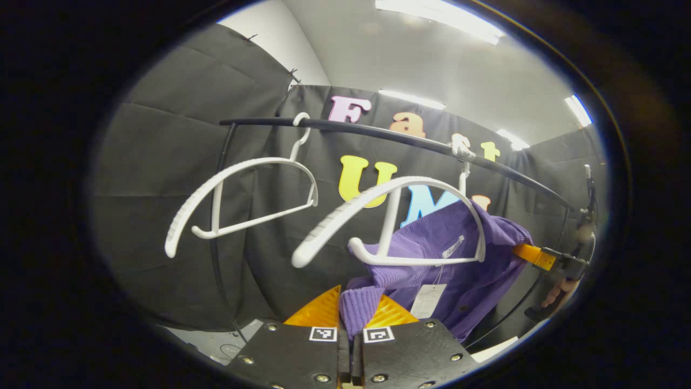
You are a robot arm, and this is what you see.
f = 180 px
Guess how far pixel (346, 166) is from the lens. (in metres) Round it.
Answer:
1.02
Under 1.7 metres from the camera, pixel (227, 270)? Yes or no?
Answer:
Yes.
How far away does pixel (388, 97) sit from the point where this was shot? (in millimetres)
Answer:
1087
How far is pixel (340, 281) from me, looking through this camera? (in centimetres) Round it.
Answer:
90
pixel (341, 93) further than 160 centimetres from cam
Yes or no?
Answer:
No.
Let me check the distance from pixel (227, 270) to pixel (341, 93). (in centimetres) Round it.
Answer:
159
